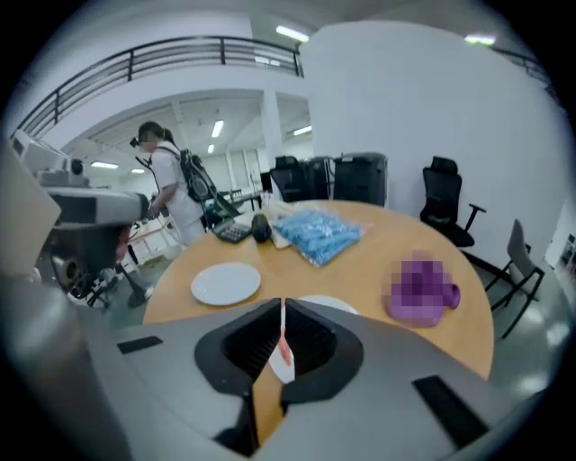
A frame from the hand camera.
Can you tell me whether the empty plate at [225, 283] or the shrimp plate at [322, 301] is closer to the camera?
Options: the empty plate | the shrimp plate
the shrimp plate
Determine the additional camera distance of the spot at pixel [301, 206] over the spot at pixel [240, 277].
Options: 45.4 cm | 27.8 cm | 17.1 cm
27.8 cm
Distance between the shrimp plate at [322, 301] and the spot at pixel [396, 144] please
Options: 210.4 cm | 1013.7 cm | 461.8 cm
210.4 cm
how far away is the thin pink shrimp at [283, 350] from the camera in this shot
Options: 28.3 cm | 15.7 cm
15.7 cm
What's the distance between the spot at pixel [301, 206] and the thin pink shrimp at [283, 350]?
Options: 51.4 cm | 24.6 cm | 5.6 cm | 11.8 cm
51.4 cm
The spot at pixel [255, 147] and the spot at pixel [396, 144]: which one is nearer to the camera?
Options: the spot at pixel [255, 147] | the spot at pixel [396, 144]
the spot at pixel [396, 144]
